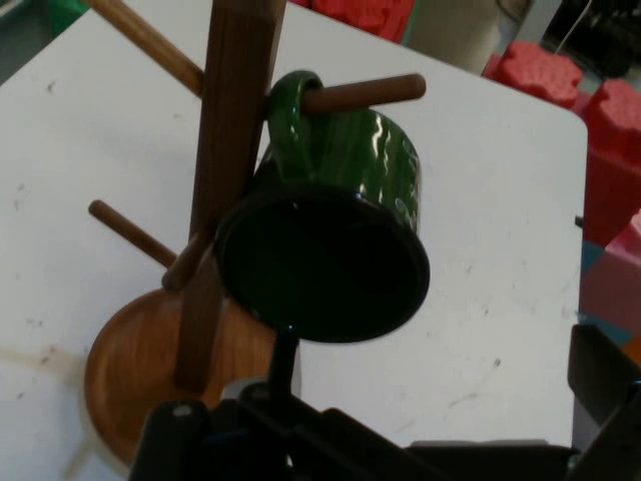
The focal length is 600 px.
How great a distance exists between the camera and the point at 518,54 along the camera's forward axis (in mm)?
916

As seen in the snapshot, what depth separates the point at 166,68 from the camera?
24.1 cm

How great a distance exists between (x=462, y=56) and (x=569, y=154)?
1217mm

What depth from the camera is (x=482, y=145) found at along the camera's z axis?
0.704 metres

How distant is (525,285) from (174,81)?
16.59 inches

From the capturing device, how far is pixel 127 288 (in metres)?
0.496

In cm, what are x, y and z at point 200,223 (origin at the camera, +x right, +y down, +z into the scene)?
(-5.6, -0.8, 28.4)

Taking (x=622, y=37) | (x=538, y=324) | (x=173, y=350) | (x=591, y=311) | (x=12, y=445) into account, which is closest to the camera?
(x=12, y=445)

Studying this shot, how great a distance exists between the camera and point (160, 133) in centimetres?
60.9

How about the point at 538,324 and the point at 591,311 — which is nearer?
the point at 538,324

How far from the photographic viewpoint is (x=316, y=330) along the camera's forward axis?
0.278 meters

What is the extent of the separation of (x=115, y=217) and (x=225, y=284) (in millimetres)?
88

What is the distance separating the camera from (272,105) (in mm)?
236

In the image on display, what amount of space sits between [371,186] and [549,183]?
0.513 m

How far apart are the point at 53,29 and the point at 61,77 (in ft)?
1.086

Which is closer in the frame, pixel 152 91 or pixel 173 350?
pixel 173 350

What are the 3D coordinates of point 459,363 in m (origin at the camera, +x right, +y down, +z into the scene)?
(0.117, 0.104, 0.515)

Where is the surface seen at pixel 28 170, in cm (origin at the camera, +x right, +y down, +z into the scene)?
(-26.1, -6.2, 54.6)

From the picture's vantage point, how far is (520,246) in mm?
617

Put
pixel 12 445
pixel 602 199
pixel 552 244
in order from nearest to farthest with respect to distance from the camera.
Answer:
pixel 12 445
pixel 552 244
pixel 602 199

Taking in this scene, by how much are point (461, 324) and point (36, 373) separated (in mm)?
345

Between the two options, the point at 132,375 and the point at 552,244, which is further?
the point at 552,244

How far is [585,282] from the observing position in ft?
3.449
